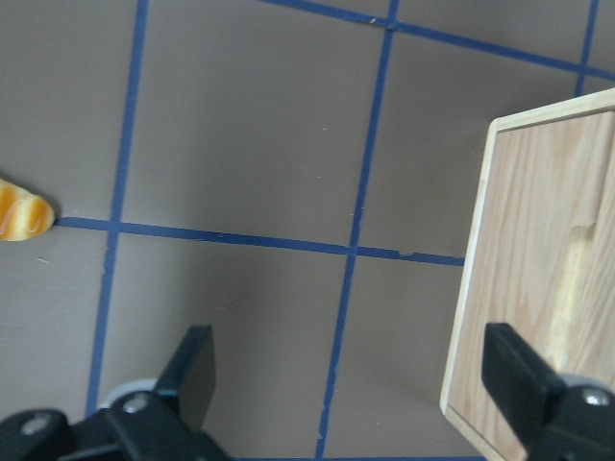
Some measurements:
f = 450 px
* **tool-frame planar gripper move to the toy bread loaf at pixel x=26, y=216:** 26.4 cm left, then 0.2 cm up.
* **fingertips to the toy bread loaf at pixel x=26, y=216 along approach axis:** 22.4 cm.
